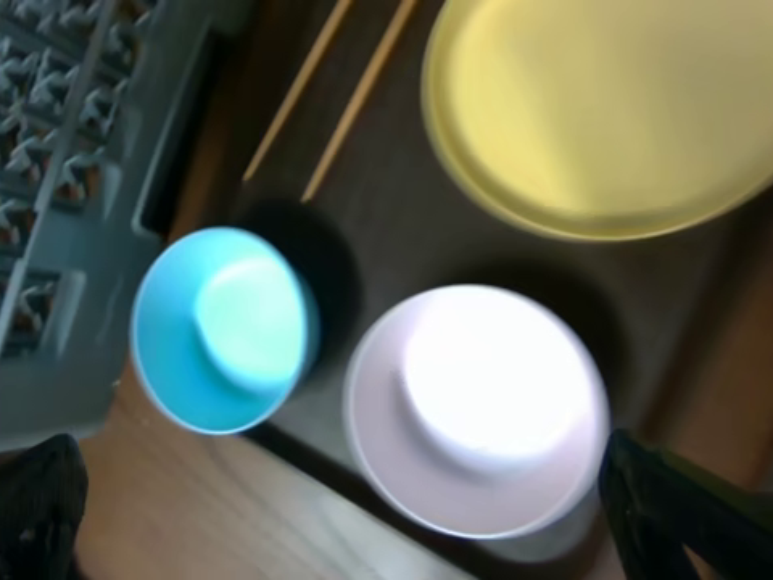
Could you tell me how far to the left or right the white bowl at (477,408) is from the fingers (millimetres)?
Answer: right 78
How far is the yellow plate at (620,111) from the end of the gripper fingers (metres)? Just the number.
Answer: 0.264
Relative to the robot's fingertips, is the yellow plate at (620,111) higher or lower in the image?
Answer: higher
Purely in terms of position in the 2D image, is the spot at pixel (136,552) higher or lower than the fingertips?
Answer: lower
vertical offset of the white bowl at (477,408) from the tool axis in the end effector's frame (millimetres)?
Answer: down 106
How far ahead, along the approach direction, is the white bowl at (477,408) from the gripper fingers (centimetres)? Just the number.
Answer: 16.0
